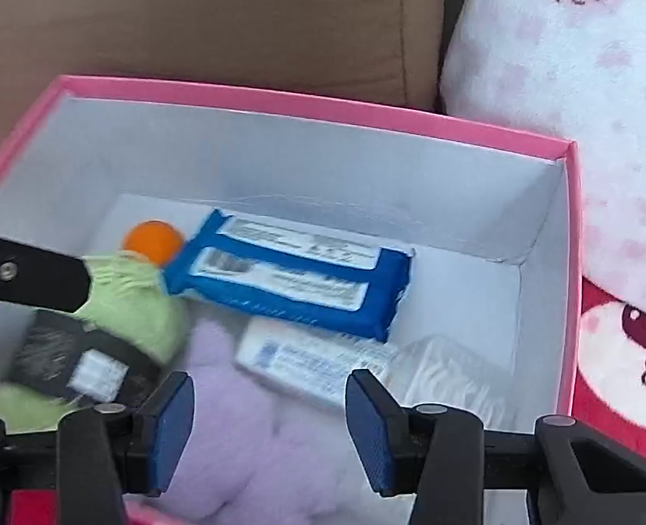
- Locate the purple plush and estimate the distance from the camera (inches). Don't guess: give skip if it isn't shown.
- 265,463, 10 inches
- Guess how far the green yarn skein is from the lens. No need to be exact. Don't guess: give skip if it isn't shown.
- ~10 inches
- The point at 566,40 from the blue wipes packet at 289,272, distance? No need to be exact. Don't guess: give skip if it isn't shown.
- ~7 inches
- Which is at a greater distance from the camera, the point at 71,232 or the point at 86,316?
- the point at 71,232
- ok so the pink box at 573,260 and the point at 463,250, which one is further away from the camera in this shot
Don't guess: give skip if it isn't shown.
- the point at 463,250
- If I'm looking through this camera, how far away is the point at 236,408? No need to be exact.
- ~11 inches
